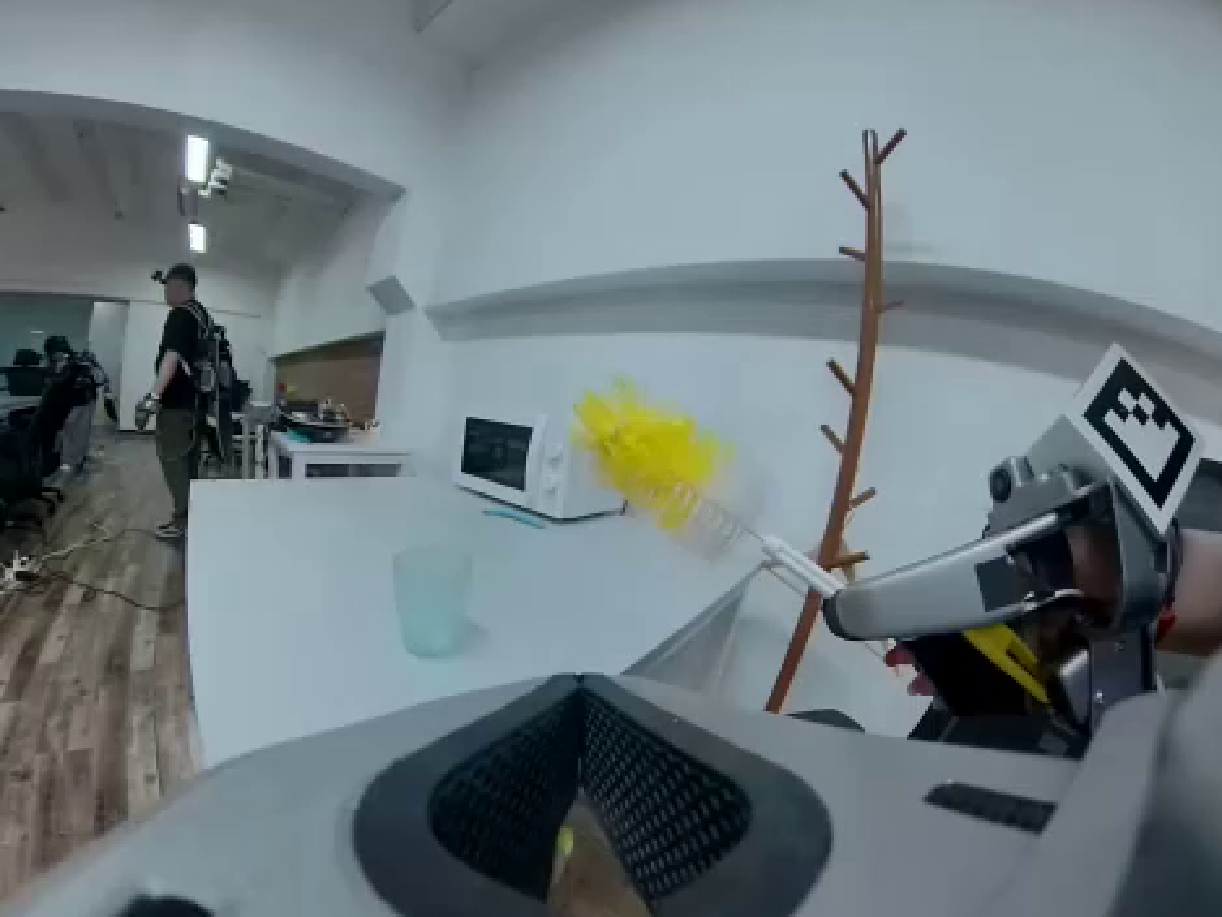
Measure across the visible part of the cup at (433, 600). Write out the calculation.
Physical size ≈ 7.0 cm
Endpoints: (398, 606), (470, 595)
Size in pixels = sqrt((470 - 398)^2 + (606 - 595)^2) = 73 px
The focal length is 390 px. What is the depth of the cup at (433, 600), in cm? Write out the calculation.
Depth = focal length * physical size / size in pixels = 390 * 7.0 / 73 = 37.4 cm
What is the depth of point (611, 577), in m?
0.652
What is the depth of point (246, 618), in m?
0.338
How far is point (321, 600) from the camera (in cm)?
41.9
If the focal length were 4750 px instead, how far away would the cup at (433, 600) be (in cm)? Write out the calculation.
Depth = focal length * physical size / size in pixels = 4750 * 7.0 / 73 = 455.5 cm
